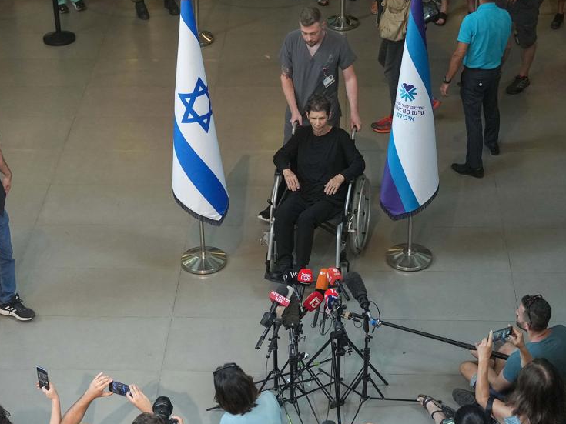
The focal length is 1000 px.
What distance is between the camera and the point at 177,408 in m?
5.32

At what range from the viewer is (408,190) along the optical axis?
238 inches

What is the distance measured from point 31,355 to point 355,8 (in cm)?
530

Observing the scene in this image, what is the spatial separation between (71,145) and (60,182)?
53cm

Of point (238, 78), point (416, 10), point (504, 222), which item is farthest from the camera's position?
point (238, 78)

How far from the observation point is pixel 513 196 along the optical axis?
696cm

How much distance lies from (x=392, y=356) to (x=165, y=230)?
6.25 feet

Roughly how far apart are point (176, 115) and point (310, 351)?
1581 mm

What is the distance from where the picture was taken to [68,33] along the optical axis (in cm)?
928

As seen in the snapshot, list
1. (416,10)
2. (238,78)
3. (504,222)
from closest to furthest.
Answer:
1. (416,10)
2. (504,222)
3. (238,78)

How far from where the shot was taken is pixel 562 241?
6.47 meters

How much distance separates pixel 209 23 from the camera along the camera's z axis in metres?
9.53

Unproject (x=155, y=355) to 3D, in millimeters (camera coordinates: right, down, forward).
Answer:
(-715, 811, 5666)

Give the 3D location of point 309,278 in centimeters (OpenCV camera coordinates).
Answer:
(14, 34, 506)

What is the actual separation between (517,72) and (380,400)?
415 centimetres

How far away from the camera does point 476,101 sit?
696 centimetres

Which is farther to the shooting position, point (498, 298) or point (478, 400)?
point (498, 298)

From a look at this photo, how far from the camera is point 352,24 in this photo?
9.32 m

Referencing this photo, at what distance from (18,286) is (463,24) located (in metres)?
3.36

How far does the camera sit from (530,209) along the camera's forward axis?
681cm

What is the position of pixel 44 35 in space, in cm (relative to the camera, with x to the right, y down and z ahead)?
(-219, -163, 932)

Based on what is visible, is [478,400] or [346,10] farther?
[346,10]

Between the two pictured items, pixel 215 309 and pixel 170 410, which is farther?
pixel 215 309
